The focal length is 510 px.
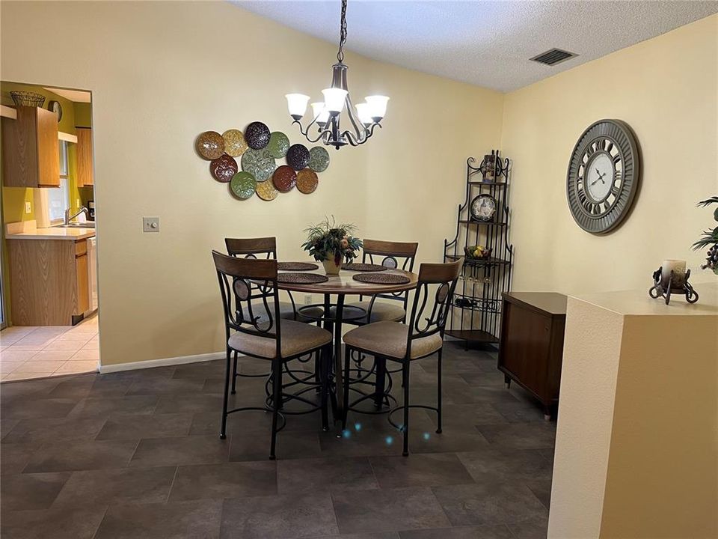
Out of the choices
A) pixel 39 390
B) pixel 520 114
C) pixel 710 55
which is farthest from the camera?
pixel 520 114

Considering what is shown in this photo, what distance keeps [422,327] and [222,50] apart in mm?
2867

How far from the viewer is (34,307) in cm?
497

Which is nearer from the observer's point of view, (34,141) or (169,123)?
(169,123)

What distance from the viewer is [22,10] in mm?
3326

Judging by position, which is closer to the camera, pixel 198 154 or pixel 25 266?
pixel 198 154

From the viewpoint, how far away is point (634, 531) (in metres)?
1.55

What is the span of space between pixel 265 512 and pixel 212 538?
0.25 metres

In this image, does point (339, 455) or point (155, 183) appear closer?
point (339, 455)

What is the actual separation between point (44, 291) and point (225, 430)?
314 centimetres

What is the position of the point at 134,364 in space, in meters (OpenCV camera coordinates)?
(-1.73, 0.73, 3.95)

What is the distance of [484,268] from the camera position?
488cm

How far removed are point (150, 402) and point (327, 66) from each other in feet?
9.80

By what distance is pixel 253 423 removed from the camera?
308cm

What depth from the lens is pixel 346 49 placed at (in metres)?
4.33

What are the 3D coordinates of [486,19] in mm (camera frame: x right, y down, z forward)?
(784, -1533, 3154)

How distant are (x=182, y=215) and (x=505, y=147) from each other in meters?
2.94

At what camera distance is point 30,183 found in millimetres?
4805

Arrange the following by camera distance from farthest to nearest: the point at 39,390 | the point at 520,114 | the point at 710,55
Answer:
the point at 520,114 → the point at 39,390 → the point at 710,55

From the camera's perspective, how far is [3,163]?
4738 mm

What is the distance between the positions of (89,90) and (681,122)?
374 centimetres

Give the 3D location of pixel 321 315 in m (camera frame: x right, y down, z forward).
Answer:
(-0.24, 0.30, 3.29)

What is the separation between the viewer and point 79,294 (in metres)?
5.06
